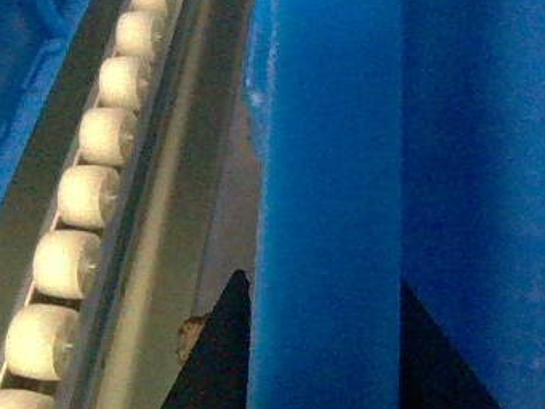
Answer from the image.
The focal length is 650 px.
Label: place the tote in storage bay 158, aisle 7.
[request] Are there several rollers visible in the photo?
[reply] Yes
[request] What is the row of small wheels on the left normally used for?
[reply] Rolling items along smoothly
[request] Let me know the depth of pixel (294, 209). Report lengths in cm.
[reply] 6.7 cm.
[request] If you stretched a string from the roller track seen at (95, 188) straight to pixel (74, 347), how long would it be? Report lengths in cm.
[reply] 7.6 cm.
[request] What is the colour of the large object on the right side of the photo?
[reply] Blue
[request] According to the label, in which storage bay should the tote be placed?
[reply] The tote should be placed in storage bay 158.
